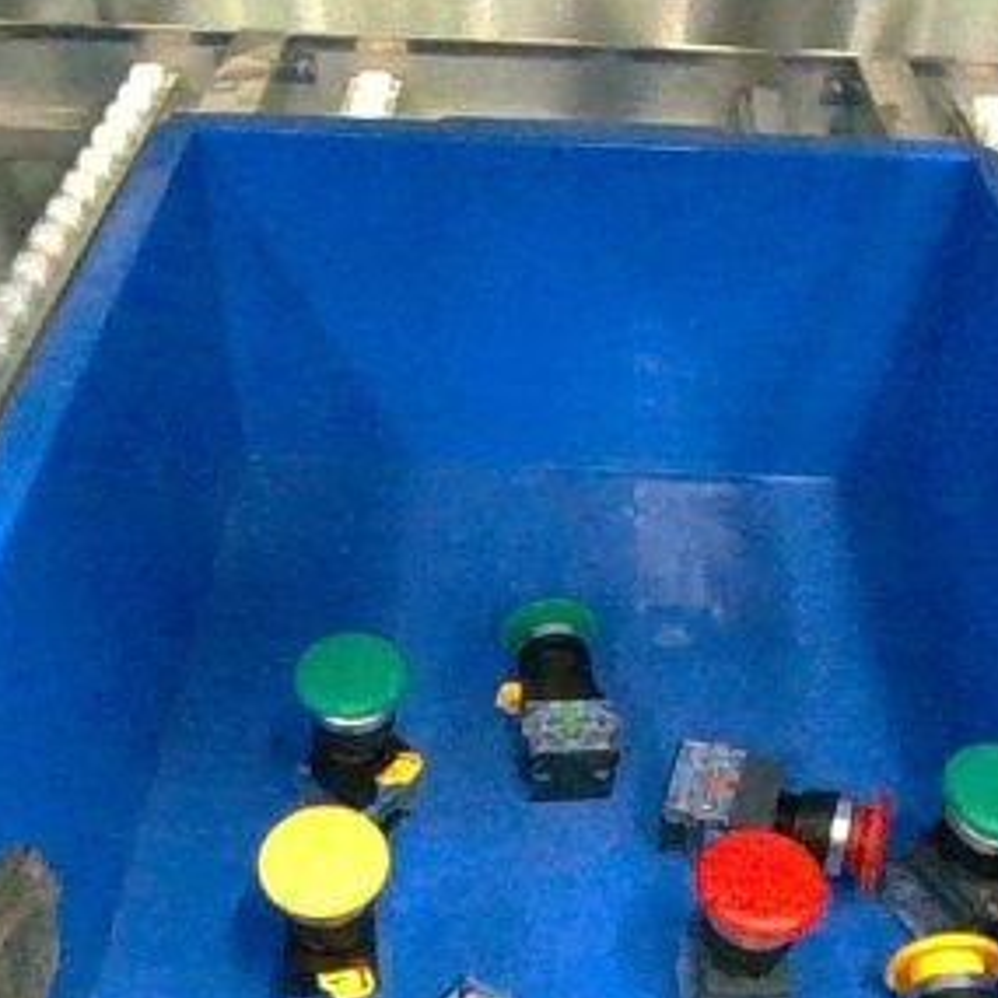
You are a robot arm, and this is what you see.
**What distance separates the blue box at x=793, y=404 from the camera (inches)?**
Close to 26.2 inches.

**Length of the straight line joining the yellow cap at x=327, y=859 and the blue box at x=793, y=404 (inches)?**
Somewhere around 13.7 inches.

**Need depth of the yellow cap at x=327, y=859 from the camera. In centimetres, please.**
I'd estimate 43.3 centimetres.

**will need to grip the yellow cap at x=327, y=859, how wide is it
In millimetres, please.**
Somewhere near 40 millimetres.

